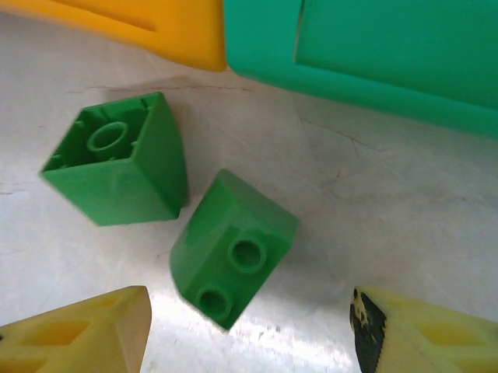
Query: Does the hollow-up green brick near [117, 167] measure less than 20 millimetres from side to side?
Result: No
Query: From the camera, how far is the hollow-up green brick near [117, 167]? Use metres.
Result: 0.085 metres
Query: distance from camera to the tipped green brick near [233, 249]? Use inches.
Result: 2.9 inches
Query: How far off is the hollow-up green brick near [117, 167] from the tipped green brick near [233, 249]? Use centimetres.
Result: 4.0 centimetres
